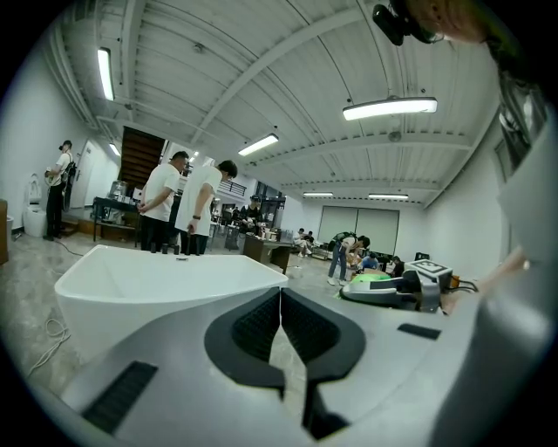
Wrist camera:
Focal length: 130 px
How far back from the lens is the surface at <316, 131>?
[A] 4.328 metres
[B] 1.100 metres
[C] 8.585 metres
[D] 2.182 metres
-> [D] 2.182 metres
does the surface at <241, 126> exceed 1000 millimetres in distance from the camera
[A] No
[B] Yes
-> [B] Yes
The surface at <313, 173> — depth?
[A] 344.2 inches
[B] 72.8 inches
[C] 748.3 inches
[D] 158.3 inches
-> [D] 158.3 inches
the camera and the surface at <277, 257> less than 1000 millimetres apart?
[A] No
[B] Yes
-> [A] No
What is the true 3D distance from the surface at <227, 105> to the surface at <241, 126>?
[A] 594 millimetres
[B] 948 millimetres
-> [A] 594 millimetres
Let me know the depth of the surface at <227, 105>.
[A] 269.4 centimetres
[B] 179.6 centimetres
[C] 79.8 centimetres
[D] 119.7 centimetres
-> [B] 179.6 centimetres
